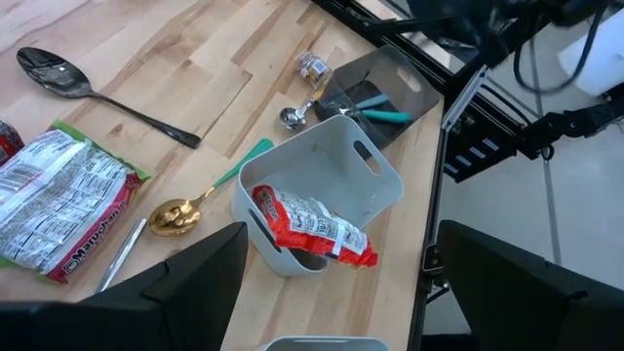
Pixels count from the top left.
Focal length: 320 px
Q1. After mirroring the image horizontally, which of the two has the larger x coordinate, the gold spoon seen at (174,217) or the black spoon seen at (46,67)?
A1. The black spoon

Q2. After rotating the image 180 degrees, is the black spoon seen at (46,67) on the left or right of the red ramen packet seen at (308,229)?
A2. Right

